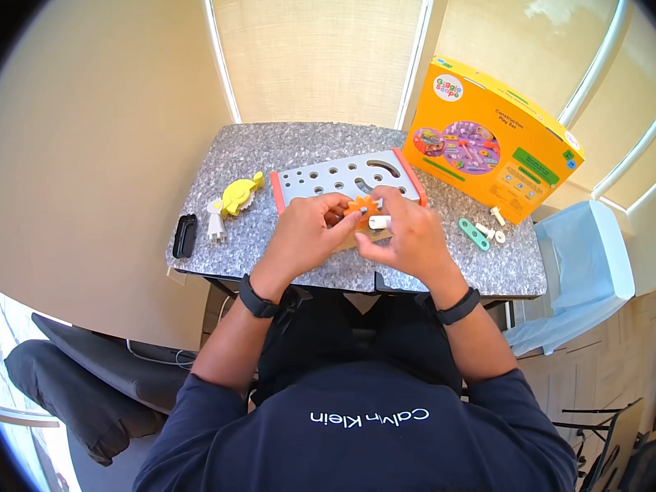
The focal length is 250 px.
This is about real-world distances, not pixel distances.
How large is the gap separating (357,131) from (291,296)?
545mm

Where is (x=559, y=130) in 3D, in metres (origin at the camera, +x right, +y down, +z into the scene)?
(0.468, -0.241, 0.304)

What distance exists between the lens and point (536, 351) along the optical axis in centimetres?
91.7

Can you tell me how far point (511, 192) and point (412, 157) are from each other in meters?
0.28

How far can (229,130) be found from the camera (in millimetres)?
685

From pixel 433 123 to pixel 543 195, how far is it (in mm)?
325

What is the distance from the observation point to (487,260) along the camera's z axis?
514 millimetres

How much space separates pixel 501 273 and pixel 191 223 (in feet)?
2.46

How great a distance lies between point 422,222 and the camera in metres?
0.29

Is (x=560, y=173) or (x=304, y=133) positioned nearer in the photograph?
(x=560, y=173)

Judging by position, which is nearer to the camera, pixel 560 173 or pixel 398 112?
pixel 560 173

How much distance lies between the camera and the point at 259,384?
1.493ft

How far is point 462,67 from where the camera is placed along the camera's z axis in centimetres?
36.2

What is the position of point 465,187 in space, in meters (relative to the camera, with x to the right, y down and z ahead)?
(0.360, -0.156, 0.579)

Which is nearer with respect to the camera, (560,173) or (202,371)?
(202,371)

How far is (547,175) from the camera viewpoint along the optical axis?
38.2 cm

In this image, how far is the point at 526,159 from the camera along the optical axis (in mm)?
399

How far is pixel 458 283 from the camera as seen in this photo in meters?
0.31

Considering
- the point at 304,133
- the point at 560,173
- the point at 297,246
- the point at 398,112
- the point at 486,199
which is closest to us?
the point at 297,246

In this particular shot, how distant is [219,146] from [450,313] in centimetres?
72.0

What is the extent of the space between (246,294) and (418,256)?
218 millimetres

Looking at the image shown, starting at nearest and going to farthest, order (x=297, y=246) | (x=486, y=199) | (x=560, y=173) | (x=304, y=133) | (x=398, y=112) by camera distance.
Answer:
(x=297, y=246)
(x=560, y=173)
(x=486, y=199)
(x=304, y=133)
(x=398, y=112)

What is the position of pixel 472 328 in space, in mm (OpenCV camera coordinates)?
(205, 117, 301)
